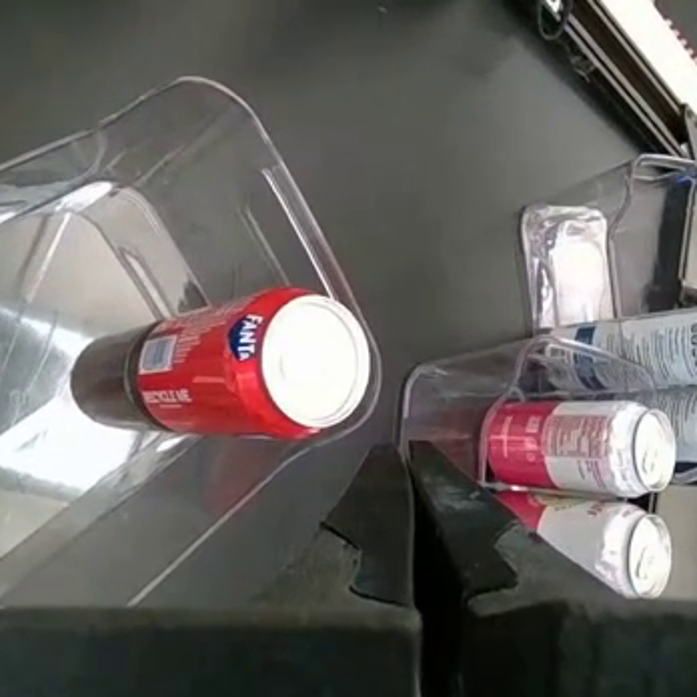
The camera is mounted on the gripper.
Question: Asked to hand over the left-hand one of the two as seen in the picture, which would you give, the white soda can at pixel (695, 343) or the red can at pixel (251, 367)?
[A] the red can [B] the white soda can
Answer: [A] the red can

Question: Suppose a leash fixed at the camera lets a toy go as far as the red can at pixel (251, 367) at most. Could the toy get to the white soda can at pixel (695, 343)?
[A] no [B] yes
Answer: [A] no

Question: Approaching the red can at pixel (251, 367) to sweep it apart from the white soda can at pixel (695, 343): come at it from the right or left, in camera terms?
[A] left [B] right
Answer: [B] right

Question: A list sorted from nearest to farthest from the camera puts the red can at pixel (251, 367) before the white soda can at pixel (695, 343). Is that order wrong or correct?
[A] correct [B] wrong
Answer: [A] correct

